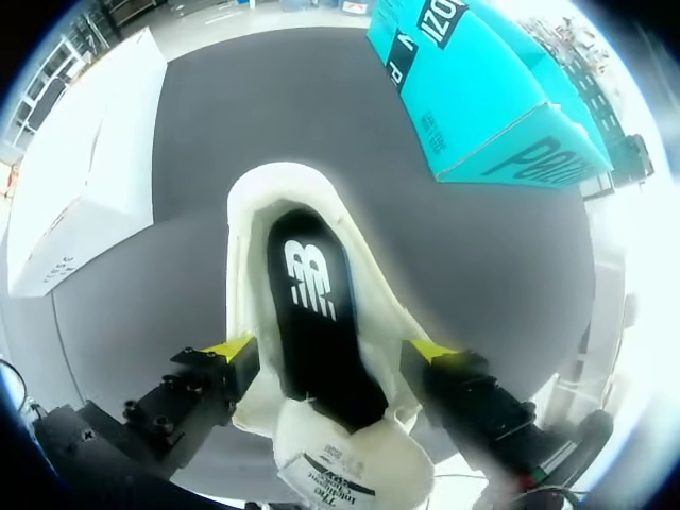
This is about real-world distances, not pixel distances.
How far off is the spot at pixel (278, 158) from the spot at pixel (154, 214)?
5.6 in
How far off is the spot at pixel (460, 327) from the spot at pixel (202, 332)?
10.4 in
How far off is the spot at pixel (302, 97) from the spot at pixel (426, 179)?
6.5 in
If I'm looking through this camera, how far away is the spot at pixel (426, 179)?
It's roughly 8.4 in from the lens.
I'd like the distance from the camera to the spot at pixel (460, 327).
I'd say 8.2 in.
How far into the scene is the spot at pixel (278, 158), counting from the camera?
Estimated at 7.7 in.
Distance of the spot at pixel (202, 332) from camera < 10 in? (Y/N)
Y
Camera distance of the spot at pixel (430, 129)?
Maybe 7.3 in.
